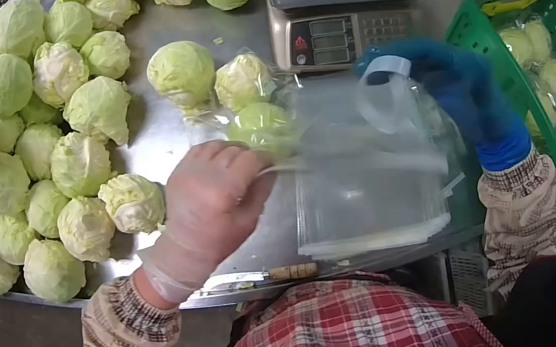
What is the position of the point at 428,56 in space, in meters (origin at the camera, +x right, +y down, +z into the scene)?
(0.112, -0.081, 0.201)

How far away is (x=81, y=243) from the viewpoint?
0.464 meters

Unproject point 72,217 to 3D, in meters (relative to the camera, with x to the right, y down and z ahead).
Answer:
(-0.351, 0.091, 0.463)

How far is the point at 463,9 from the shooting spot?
457 millimetres

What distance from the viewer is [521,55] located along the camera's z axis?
533mm

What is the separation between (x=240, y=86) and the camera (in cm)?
53.0

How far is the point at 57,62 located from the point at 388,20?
684mm

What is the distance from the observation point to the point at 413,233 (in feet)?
1.889

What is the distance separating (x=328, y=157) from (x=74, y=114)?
1.641 ft

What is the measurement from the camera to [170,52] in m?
0.515

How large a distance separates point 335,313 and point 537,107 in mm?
442

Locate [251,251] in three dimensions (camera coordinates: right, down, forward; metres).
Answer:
(-0.048, 0.146, 0.574)

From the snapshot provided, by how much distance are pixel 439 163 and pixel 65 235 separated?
28.84 inches

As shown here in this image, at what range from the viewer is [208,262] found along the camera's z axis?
251 millimetres

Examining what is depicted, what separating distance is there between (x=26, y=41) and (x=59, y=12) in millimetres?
94

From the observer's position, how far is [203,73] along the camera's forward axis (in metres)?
0.542

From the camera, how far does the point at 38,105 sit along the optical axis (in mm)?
533
